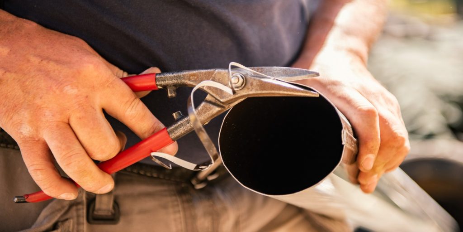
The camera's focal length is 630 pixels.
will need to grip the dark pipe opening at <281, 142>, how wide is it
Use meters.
0.090 meters
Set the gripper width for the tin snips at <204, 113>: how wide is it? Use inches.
3.0 inches
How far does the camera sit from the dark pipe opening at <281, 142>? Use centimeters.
48.1 centimeters
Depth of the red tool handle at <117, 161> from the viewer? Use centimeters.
49.2 centimeters
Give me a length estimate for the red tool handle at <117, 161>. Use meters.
0.128 meters
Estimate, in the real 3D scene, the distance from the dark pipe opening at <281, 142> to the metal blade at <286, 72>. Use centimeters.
5.4 centimeters
